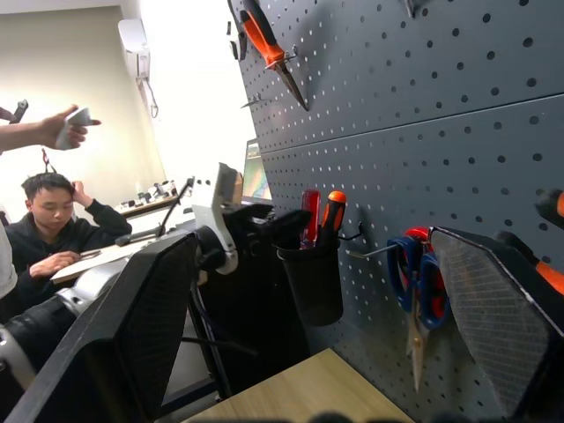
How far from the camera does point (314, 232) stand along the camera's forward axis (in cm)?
45.2

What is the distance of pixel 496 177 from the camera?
10.10 inches

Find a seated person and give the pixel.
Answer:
(52,230)

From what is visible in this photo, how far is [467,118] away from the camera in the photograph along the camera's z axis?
26.2 cm

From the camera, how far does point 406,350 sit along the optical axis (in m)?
0.43

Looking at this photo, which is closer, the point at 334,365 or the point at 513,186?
the point at 513,186

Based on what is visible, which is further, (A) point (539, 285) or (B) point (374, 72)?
(B) point (374, 72)

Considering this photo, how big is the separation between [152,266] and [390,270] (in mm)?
326

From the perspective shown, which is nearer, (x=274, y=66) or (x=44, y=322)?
(x=44, y=322)

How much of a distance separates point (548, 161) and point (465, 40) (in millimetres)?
102

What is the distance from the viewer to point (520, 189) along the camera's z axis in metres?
0.24

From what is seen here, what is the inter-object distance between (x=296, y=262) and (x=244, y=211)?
0.09 meters

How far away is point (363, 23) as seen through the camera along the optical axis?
0.33 metres

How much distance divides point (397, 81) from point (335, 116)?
0.378 ft

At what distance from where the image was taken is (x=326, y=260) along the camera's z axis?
426mm

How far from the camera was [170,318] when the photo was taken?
8.0 cm

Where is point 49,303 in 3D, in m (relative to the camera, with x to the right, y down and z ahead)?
(-0.219, 0.087, 0.326)

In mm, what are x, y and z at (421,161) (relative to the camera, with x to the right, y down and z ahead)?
(131, -47, 318)
